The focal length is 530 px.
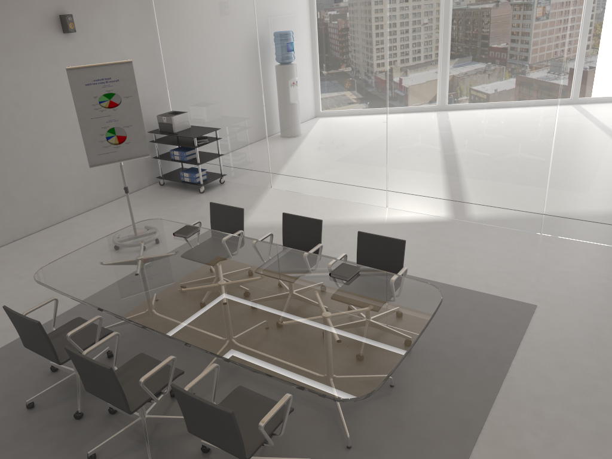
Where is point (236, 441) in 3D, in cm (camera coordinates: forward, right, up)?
(271, -35, -108)

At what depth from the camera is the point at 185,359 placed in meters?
4.27

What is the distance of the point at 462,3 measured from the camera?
215 inches

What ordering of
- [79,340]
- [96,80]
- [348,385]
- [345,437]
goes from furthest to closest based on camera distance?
1. [96,80]
2. [79,340]
3. [345,437]
4. [348,385]

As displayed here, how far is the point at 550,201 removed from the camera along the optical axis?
5.74 meters

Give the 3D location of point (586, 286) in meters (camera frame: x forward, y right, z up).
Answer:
(4.89, 2.59, -0.53)

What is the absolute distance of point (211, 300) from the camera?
145 inches

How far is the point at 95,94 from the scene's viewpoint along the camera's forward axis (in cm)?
555

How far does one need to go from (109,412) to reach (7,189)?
3.95m

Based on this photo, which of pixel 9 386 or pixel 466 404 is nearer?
pixel 466 404

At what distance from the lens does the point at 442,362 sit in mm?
4036

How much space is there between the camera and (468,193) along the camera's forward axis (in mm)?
6218

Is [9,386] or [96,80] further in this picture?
[96,80]

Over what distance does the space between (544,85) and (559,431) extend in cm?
347

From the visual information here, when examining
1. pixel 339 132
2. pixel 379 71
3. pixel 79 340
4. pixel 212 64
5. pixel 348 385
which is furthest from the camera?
pixel 212 64

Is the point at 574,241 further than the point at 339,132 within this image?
No

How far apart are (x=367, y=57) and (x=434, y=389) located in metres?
4.04

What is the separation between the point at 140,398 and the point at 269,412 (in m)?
0.96

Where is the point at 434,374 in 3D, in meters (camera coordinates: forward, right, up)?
(3.92, 0.95, -1.07)

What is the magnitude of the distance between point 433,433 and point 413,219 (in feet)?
11.4

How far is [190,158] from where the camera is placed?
786 cm

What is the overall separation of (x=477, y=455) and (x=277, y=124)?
522 centimetres

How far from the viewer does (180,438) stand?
138 inches
